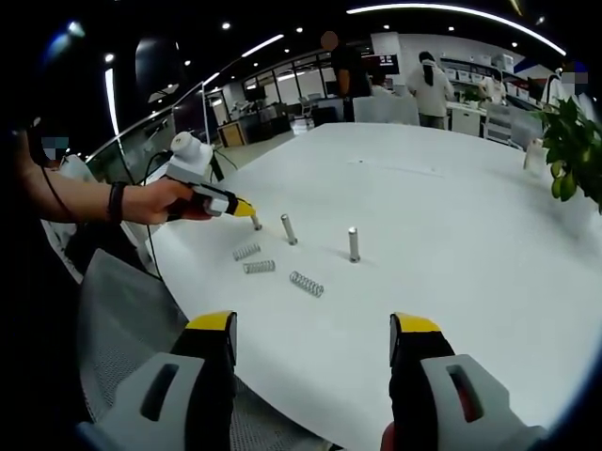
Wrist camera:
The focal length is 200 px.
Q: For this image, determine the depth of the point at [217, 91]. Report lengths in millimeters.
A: Close to 4523 millimeters.
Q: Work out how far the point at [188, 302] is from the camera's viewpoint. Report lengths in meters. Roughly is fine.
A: It's about 0.28 meters away.
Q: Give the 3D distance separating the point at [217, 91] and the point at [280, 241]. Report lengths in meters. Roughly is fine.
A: Just about 6.54 meters.
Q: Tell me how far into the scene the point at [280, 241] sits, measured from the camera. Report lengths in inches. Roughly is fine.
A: Looks like 14 inches.
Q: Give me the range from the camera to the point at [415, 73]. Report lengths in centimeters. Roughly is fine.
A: Maybe 156 centimeters.
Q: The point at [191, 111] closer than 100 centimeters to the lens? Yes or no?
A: Yes
